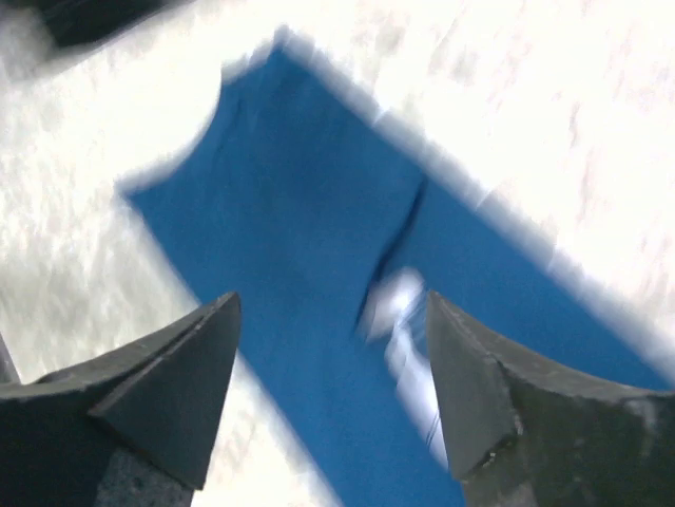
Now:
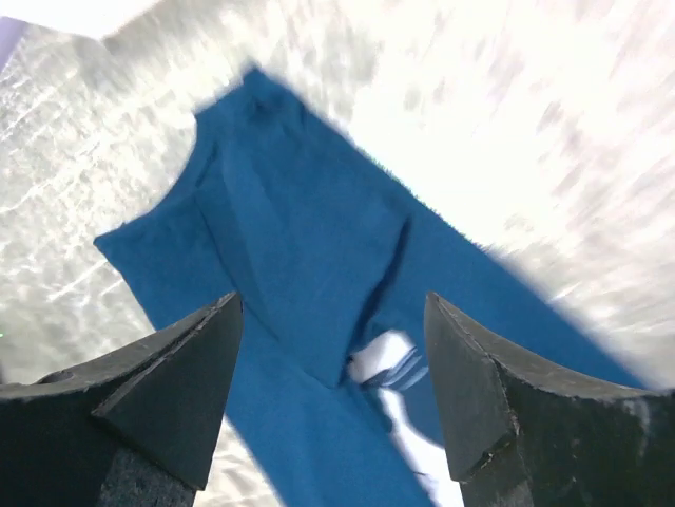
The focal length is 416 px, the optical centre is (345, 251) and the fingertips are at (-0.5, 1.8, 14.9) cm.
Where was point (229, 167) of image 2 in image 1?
[254, 124]
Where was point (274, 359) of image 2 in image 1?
[292, 300]
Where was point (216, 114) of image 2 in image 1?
[242, 72]
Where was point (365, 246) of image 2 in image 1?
[383, 203]
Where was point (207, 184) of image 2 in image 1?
[231, 141]
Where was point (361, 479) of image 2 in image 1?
[370, 411]
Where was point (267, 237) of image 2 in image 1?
[290, 191]
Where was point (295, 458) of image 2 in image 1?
[308, 392]
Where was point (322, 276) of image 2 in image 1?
[342, 227]
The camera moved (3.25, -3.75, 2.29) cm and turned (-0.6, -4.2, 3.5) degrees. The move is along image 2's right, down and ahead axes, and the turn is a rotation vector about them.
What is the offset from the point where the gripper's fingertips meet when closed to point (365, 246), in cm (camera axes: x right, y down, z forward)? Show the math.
Match in image 1: (383, 203)
Lens distortion: small
With the camera's turn undone = (383, 203) rotated by (0.6, 4.2, -3.5) degrees = (411, 195)
Disparity in y = 195 − 246 = -51 px
Pixels from centre = 195 − 251 = -56 px
Depth = (focal length × move down − pixels from centre × move ahead) / disparity = (416 × (-3.75) − (-56) × 2.29) / (-51) = (-1560 − (-128.24)) / (-51) = -1431.76 / (-51) = 28.1 cm
Right of the camera = (x − centre x) × depth / focal length = (365 − 345) × 28.1 / 416 = 1.4 cm
Down from the camera = (y − centre y) × depth / focal length = (246 − 251) × 28.1 / 416 = -0.3 cm
Offset = (right, down, depth) − fingertips = (1.4, -0.3, 28.1) − (-0.5, 1.8, 14.9) = (1.9, -2.1, 13.2) cm
Between the fingers? no
